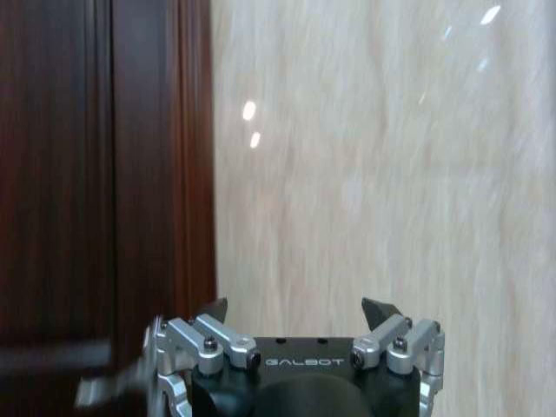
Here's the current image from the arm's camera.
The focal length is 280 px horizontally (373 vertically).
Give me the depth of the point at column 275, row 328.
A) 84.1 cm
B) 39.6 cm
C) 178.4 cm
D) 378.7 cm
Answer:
B) 39.6 cm
